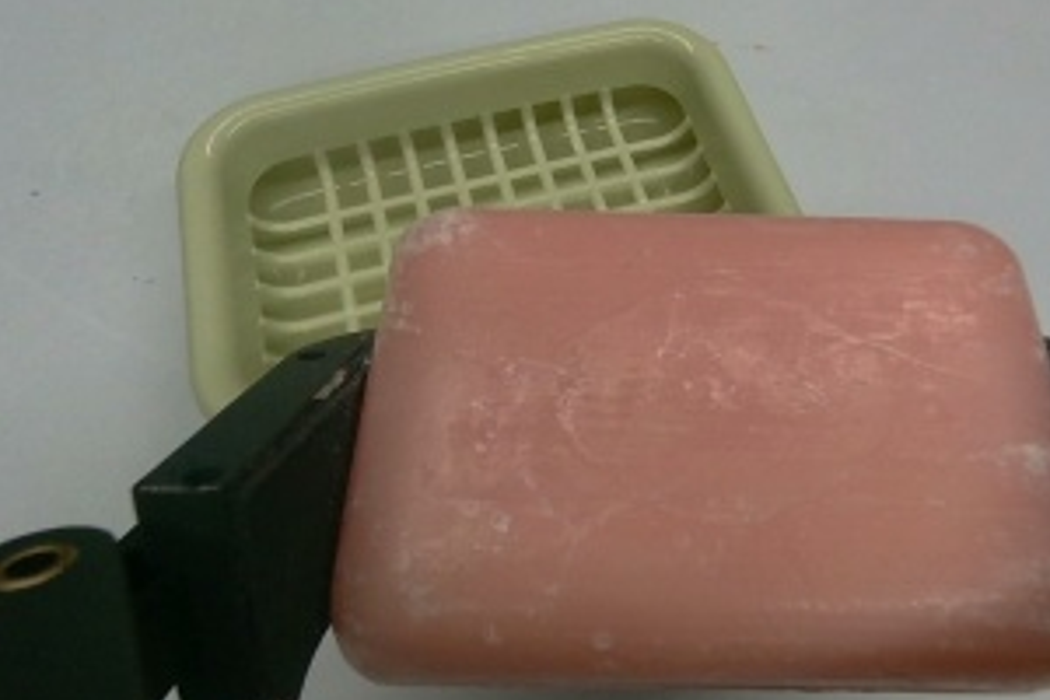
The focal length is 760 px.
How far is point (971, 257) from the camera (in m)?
0.085
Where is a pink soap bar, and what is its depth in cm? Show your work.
Location: (719, 474)
Edges: (721, 682), (728, 217)
Size in pixels = √((728 - 721)² + (682 - 217)²) = 465 px
True size ≈ 4.8 cm
Depth = focal length × true size / size in pixels = 760 × 4.8 / 465 = 7.8 cm
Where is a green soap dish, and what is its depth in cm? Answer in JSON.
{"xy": [579, 120], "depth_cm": 18.7}
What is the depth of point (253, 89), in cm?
20.8
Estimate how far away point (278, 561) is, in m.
0.067
